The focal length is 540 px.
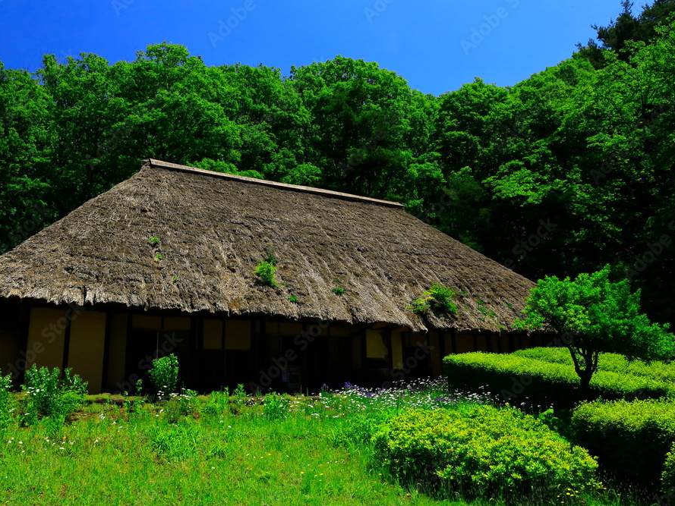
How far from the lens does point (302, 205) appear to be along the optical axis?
19.8m

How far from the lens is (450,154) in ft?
104

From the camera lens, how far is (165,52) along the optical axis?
27.2 m

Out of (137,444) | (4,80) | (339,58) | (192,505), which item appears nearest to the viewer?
(192,505)

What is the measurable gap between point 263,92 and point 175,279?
2126 cm

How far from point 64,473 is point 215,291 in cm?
663

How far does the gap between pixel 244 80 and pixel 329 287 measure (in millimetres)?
20910

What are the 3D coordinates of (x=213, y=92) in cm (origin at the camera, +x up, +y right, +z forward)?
(812, -628, 2746)

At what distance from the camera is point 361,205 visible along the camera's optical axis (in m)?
22.3

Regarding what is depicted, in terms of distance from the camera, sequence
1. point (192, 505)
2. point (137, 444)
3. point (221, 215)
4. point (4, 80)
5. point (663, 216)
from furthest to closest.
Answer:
point (4, 80)
point (663, 216)
point (221, 215)
point (137, 444)
point (192, 505)

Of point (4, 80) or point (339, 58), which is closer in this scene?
point (4, 80)

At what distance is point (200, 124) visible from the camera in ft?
82.7

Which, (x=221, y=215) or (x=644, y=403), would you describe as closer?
(x=644, y=403)

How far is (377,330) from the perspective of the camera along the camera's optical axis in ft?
53.5

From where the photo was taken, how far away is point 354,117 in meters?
31.4

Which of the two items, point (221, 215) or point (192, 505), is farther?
point (221, 215)

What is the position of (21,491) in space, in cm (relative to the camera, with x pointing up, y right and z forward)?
(-264, -350, 596)

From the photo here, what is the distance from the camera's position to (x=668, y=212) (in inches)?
795

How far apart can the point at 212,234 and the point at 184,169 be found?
4.30m

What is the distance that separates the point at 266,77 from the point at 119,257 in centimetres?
2149

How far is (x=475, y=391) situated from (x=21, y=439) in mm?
9177

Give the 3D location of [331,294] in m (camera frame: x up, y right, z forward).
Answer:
(-1.11, -0.16, 14.41)

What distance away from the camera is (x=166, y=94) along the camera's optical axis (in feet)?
80.4
